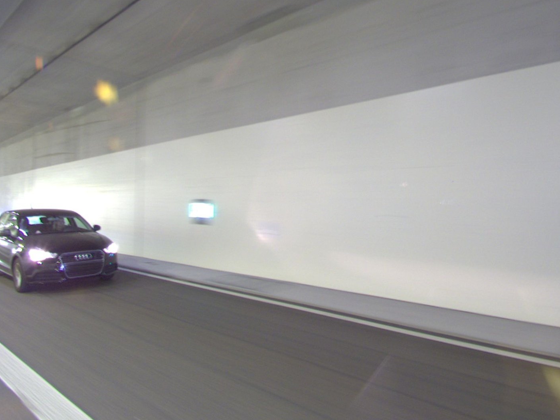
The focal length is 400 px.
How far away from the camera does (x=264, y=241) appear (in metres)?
7.73

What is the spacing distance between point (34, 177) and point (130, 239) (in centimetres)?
914

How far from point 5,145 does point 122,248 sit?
47.0 feet

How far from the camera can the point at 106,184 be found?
12.4 metres

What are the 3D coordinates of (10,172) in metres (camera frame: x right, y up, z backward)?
(-13.94, 1.89, -20.06)

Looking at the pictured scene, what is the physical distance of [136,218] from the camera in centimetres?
1107

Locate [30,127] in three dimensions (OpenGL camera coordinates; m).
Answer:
(-10.84, 3.46, -16.86)

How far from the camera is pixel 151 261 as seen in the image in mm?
10485

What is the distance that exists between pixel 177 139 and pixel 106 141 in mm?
3942

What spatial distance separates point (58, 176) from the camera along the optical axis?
15.2 meters

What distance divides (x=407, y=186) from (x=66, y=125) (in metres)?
13.8

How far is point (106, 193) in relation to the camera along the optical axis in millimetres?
12393

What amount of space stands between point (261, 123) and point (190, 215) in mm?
2937

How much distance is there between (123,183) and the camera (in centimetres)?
1161

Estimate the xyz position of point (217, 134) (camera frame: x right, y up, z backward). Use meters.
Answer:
(-1.41, 1.63, -8.76)

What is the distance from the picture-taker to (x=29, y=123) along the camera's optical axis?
16140 millimetres

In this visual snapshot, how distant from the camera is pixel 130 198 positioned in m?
11.3
